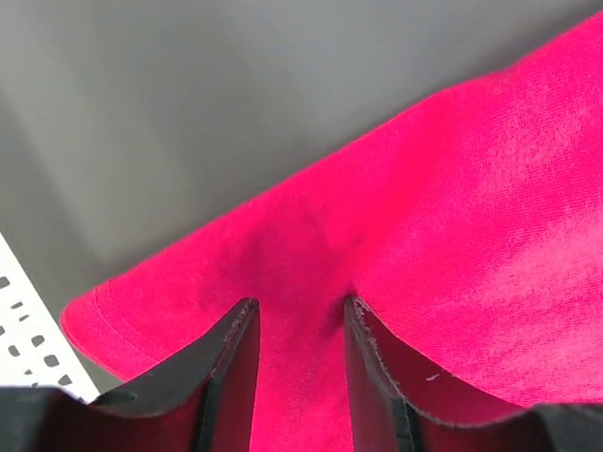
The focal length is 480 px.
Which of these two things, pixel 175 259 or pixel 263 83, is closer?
pixel 263 83

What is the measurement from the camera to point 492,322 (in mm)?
139

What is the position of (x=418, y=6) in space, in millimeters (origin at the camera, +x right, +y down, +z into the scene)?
(29, -54, 120)

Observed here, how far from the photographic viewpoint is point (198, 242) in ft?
0.51

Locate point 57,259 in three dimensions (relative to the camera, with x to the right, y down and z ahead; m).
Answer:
(-0.094, 0.013, 0.180)

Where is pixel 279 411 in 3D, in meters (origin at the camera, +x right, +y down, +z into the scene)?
(-0.008, 0.067, 0.169)

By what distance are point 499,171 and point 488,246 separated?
2.1 centimetres

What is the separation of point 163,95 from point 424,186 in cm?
8.3

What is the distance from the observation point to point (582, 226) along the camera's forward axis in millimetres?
123

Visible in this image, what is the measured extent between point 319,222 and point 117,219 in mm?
73

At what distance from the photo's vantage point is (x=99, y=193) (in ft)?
0.54

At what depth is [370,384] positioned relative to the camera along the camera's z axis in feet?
0.26

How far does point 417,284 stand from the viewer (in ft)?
0.46

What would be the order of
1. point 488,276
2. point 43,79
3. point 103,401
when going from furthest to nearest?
point 43,79 → point 488,276 → point 103,401

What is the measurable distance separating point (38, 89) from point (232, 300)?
96 millimetres

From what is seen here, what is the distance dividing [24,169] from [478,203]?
6.08 inches

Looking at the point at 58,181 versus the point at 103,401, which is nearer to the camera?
the point at 103,401

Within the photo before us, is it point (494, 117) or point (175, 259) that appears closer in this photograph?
point (494, 117)

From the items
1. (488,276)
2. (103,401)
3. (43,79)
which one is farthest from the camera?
(43,79)

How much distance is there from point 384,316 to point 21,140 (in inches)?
5.49

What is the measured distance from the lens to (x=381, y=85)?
0.421ft

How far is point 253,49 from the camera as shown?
0.442 ft

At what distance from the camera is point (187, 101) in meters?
0.14
